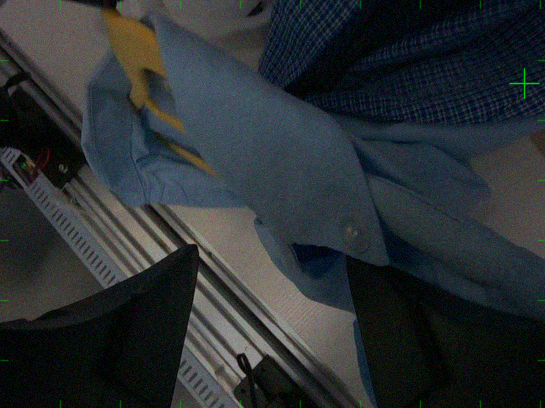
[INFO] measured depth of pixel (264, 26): 0.40 m
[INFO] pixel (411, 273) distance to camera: 0.11 m
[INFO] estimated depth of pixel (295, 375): 0.43 m
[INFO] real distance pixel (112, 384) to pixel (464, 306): 0.08 m
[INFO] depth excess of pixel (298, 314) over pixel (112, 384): 0.37 m
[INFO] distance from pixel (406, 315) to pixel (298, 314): 0.37 m
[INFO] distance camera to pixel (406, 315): 0.08 m
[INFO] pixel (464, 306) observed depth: 0.08 m
